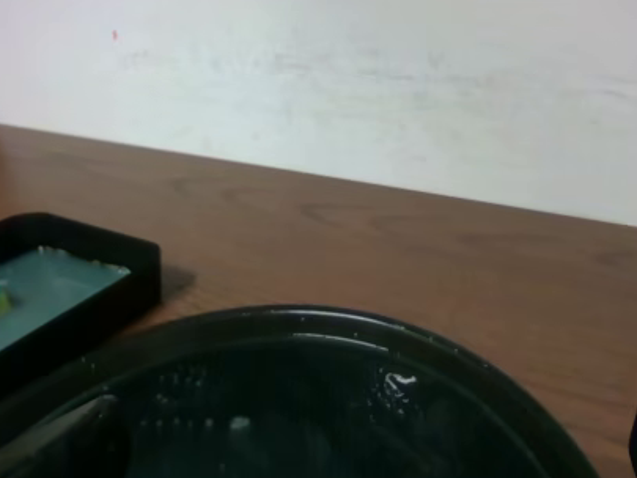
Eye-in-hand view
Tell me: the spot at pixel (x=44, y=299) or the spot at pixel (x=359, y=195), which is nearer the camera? the spot at pixel (x=44, y=299)
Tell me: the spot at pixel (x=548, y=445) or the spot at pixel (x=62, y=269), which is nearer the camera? the spot at pixel (x=548, y=445)
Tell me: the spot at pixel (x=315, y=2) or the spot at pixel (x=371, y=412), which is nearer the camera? the spot at pixel (x=371, y=412)
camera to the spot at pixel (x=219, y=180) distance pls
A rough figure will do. 69 cm
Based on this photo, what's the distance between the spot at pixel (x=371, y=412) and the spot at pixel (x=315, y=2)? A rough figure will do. 48 cm
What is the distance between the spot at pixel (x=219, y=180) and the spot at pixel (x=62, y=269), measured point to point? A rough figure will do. 25 cm
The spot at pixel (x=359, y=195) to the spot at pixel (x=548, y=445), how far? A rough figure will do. 40 cm
